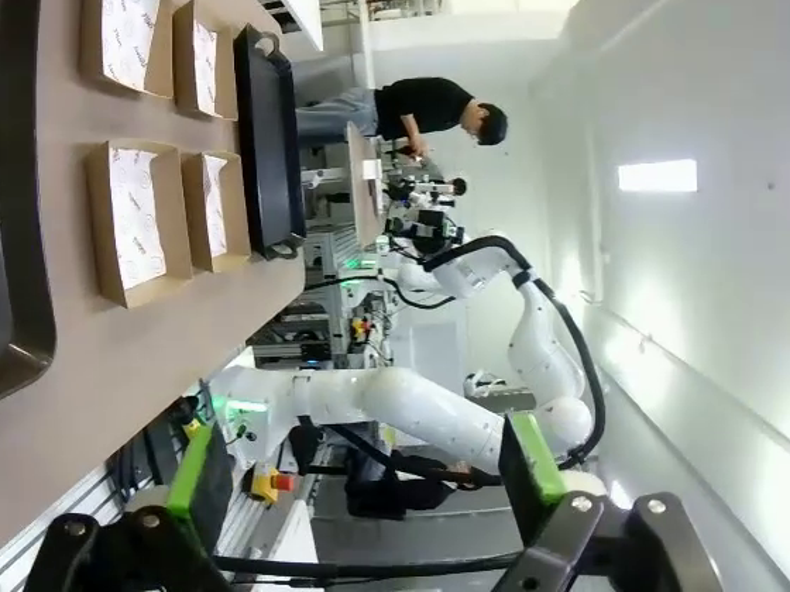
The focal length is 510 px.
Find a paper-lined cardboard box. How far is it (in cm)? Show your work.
Location: (223, 182)
Edge pixels: (210, 152), (222, 270)
Span in pixels = √((222 - 210)² + (270 - 152)²) = 119 px
Physical span ≈ 15.3 cm
Distance from the camera = focal length · physical span / span in pixels = 510 · 15.3 / 119 = 65.6 cm
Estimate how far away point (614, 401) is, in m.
3.483
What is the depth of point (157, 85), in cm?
49.1
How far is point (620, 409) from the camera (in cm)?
339.6
